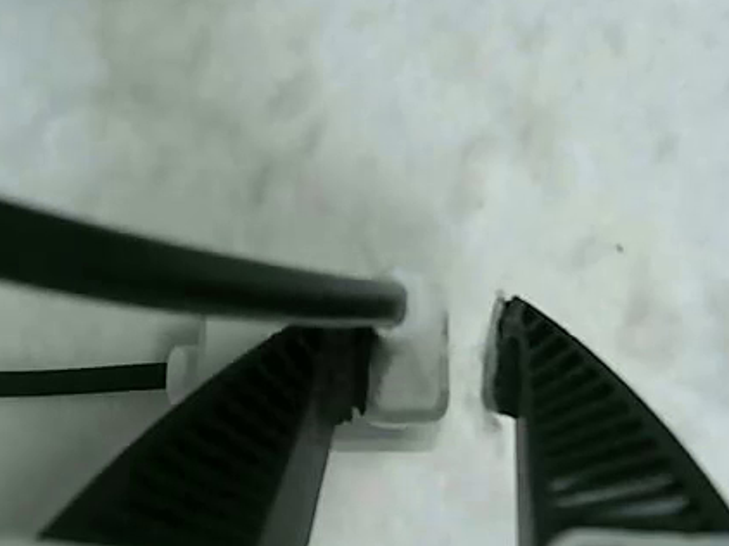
- Between the spot at [572, 536] and the spot at [439, 171], which is further from where the shot was taken?
- the spot at [439, 171]
- Depth of the spot at [102, 349] from the viewer, in inches? Round it.
- 7 inches
- Check which of the spot at [97, 503] and the spot at [341, 107] is farther from the camera.
- the spot at [341, 107]
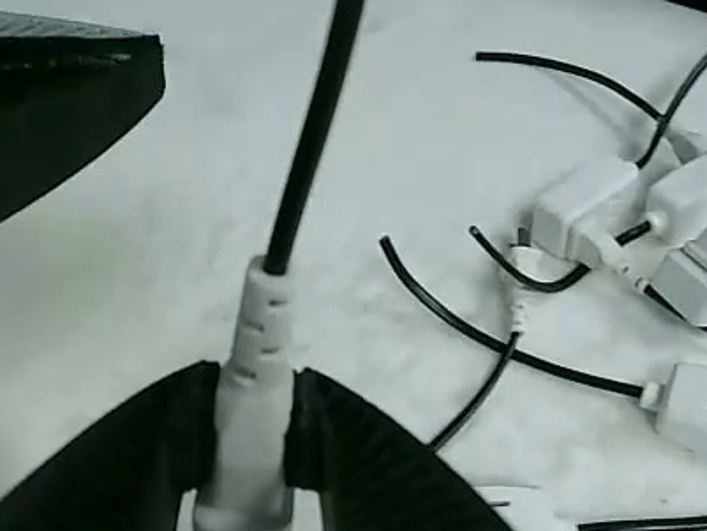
- Between the spot at [445, 73] and the spot at [117, 258], which is further from where the shot was taken?
- the spot at [445, 73]
- Depth of the spot at [214, 265] from the viewer, in inches? Round it.
- 15 inches
- Check which of the spot at [413, 74] and the spot at [316, 291] is farther from the camera.
- the spot at [413, 74]
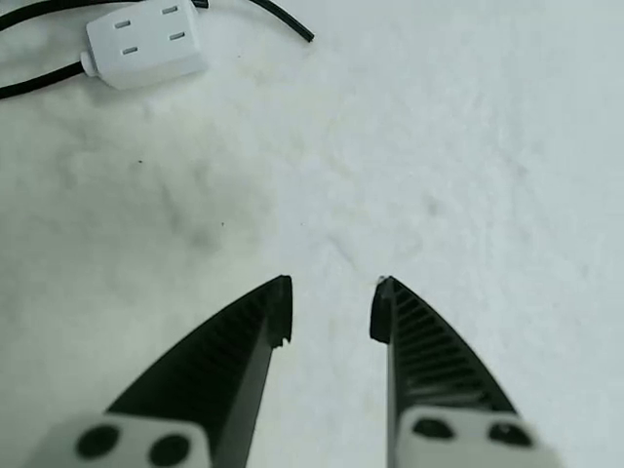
- Depth of the spot at [345, 363] from the viewer, in inches? Round it.
- 8 inches
- Check which of the spot at [346, 355] and the spot at [401, 443] is farther from the camera.
- the spot at [346, 355]
